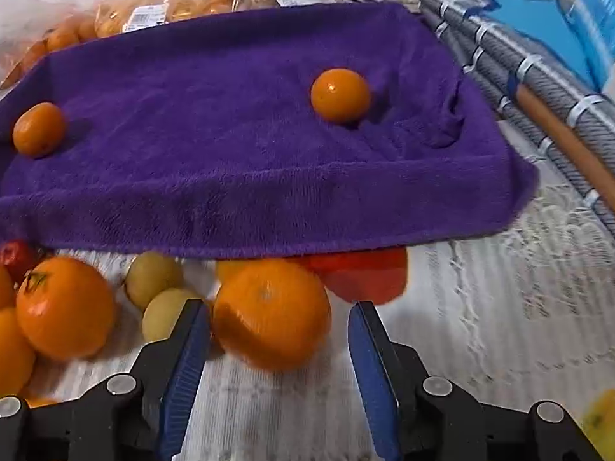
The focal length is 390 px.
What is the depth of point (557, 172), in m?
0.18
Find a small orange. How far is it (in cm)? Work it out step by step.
Pixel: (339, 95)
Endpoints: (310, 96), (371, 96)
Span in pixels = 371 - 310 = 61 px
True span ≈ 3.4 cm
Distance from the camera = focal length · true span / span in pixels = 390 · 3.4 / 61 = 21.7 cm
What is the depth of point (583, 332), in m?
0.12
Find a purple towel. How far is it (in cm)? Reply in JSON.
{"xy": [198, 147], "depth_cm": 22.1}
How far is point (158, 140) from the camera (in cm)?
23.2
